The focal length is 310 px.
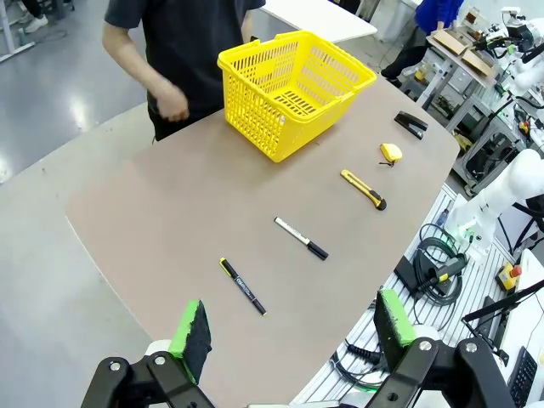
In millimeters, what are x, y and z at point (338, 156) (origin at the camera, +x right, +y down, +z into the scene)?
(182, -134, 805)

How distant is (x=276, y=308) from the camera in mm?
556

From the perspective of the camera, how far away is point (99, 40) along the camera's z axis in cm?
230.6

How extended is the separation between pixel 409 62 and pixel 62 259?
10.342 feet

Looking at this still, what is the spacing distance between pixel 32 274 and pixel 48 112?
1.228 metres

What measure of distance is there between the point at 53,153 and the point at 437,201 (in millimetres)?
2081

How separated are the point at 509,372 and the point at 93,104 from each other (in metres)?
2.681

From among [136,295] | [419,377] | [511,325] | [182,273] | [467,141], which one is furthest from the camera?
[467,141]

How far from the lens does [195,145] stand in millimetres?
707

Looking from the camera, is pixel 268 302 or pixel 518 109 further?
pixel 518 109

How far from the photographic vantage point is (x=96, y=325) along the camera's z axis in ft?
3.833

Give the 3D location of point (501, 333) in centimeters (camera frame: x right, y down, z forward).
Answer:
(81.4, 44.6, 79.6)

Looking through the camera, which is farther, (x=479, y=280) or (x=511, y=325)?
(x=479, y=280)

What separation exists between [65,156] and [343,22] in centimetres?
179.9

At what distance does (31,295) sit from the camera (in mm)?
1129

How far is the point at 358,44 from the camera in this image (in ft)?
11.192

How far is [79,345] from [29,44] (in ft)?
9.411

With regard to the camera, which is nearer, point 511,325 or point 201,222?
point 201,222

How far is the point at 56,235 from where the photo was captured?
1328mm

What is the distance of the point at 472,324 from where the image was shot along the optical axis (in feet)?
2.622

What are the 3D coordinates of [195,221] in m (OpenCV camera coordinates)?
(-0.153, 0.029, 0.608)

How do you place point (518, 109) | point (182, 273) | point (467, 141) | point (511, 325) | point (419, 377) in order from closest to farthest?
1. point (419, 377)
2. point (182, 273)
3. point (511, 325)
4. point (518, 109)
5. point (467, 141)

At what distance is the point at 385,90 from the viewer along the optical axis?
1.075 meters
